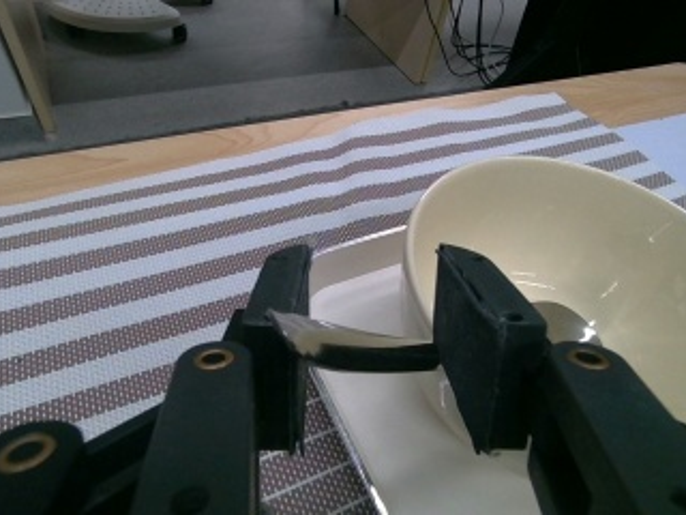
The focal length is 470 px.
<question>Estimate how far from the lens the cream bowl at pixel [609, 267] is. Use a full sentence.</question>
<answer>As far as I can tell, the cream bowl at pixel [609, 267] is 19.3 centimeters from the camera.</answer>
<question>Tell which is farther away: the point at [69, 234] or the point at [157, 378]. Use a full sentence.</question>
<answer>Comparing the point at [69, 234] with the point at [157, 378], the object at greater depth is the point at [69, 234].</answer>
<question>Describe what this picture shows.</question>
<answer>A black gripper holds a shiny metal object beside a cream bowl on a white tray, with a striped mat on a wooden table beneath them.</answer>
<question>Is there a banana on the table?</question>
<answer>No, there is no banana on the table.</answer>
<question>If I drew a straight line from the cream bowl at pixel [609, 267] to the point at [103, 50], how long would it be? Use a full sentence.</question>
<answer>The estimated distance from the point at [103, 50] to the cream bowl at pixel [609, 267] is 167.2 centimeters.</answer>
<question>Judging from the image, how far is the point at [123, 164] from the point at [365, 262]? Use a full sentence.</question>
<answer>The estimated distance from the point at [365, 262] to the point at [123, 164] is 16.4 centimeters.</answer>
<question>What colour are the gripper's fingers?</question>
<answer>The gripper's fingers are black.</answer>
